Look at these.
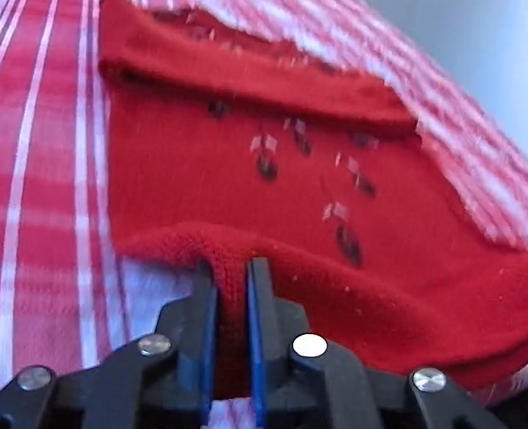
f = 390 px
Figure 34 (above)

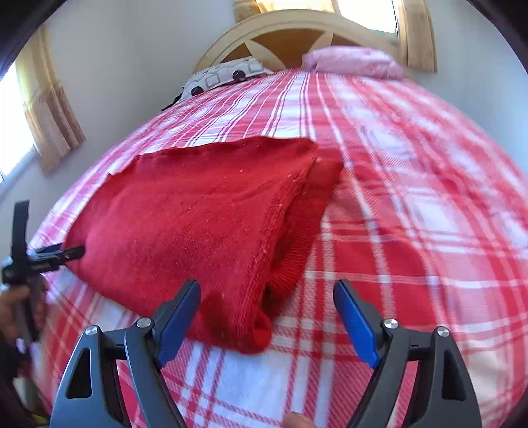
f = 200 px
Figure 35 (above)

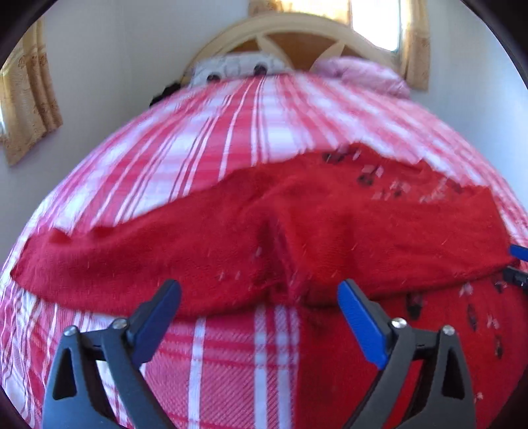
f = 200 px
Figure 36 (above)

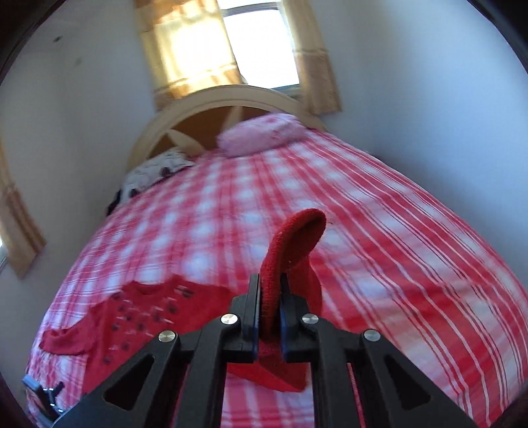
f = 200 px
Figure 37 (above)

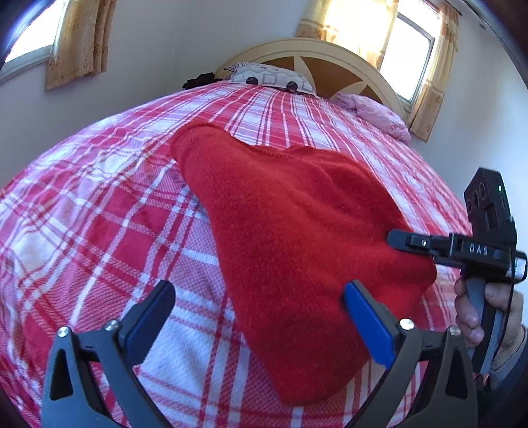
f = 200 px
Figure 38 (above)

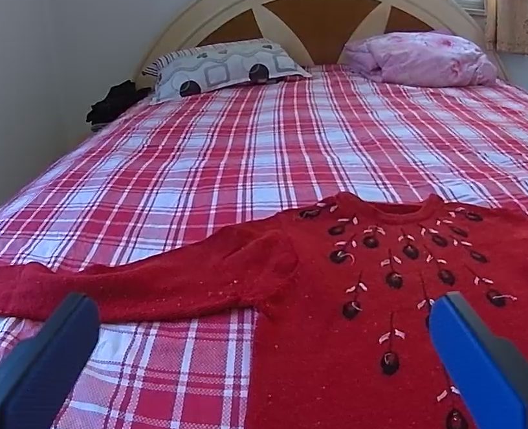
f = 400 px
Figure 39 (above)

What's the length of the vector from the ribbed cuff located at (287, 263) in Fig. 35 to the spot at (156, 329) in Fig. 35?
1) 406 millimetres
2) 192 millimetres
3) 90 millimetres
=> 3
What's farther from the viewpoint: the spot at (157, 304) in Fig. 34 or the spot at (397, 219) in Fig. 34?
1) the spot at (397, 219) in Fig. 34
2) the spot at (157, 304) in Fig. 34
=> 1
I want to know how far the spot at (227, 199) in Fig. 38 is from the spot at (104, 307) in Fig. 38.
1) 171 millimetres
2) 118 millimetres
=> 2
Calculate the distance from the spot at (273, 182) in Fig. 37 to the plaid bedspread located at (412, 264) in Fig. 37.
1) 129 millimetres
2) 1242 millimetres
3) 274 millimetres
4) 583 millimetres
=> 4
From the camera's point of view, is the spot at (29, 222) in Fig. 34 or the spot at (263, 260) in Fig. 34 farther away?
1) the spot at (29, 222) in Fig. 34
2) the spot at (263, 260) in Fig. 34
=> 1
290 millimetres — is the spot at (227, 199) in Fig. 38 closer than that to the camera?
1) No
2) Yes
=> 2
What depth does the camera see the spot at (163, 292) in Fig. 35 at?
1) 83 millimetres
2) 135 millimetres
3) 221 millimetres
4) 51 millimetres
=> 2
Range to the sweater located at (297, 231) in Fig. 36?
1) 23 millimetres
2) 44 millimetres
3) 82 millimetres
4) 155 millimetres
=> 4
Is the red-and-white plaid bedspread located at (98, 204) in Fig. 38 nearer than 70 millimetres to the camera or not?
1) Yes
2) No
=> 2
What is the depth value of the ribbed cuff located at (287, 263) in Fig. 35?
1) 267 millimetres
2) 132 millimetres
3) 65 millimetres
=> 2
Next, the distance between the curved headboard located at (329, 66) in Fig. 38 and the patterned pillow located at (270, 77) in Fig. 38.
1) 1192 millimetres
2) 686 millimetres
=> 2
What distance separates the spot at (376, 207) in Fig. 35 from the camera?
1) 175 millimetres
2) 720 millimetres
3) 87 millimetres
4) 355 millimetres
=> 1
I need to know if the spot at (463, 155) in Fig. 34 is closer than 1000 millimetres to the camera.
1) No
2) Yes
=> 2
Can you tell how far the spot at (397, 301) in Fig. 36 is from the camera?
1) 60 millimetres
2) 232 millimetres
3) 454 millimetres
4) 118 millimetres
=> 4
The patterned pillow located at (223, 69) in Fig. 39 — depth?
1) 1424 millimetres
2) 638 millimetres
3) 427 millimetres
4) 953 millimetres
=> 1
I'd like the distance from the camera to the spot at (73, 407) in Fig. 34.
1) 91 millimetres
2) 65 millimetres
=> 2
